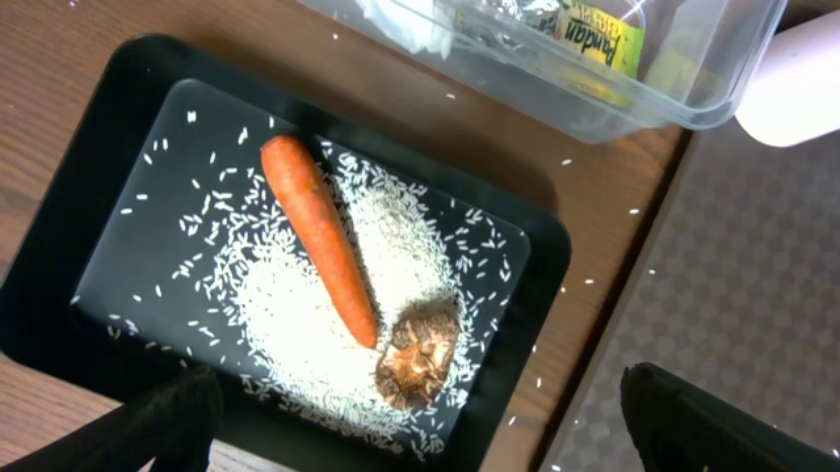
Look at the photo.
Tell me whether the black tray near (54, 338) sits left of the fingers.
Yes.
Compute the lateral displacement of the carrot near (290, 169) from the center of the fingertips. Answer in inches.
2.9 in to the left.
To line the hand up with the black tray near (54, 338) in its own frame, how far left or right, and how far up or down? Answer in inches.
8.3 in to the left, then 3.4 in down.
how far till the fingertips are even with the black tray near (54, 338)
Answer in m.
0.121 m.
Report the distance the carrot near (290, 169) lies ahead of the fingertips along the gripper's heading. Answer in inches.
6.3 in.
